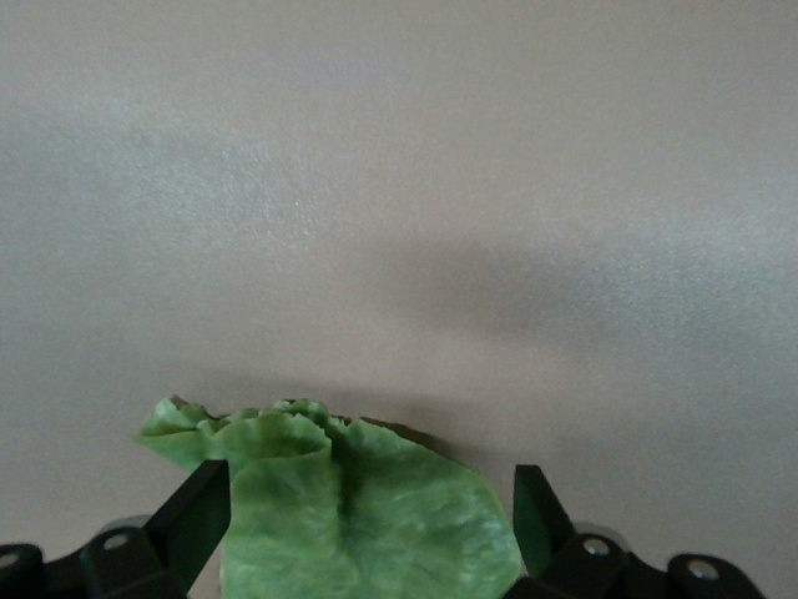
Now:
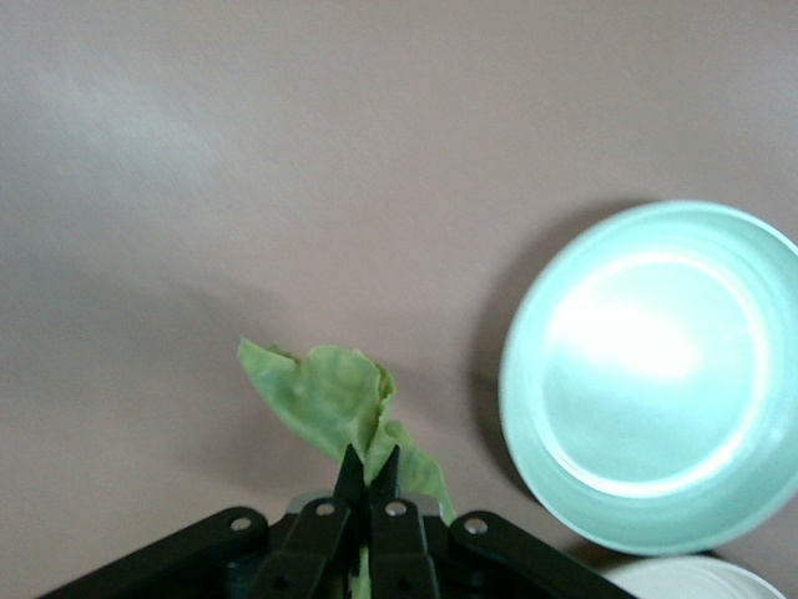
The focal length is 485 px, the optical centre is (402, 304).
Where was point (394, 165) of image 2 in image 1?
[722, 298]
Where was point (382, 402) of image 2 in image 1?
moved
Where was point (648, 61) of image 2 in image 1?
out of view
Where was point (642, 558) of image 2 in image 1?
out of view
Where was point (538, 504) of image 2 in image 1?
out of view
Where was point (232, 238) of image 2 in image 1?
[495, 447]
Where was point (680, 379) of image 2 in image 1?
out of view
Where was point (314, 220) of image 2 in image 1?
[610, 400]
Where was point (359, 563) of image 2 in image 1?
on the gripper
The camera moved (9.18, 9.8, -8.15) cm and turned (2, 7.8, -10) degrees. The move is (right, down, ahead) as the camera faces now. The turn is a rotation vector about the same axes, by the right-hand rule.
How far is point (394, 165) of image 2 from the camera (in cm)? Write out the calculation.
Match in image 1: (722, 298)
Lens distortion: small
Corrected for the turn = (722, 298) rotated by (-2, -7.8, 10) degrees = (630, 361)
Shift in x = 630 - 394 = 236 px
Pixels from centre = 630 - 402 = 228 px
Depth = (focal length * move right - pixels from centre * move ahead) / shift = (485 * 9.18 - 228 * (-8.15)) / 236 = (4452.3 - (-1858.2)) / 236 = 6310.5 / 236 = 26.7 cm
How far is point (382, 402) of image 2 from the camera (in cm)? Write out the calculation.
Match in image 1: it moved, so can't triangulate
Estimated depth ~ 15.5 cm
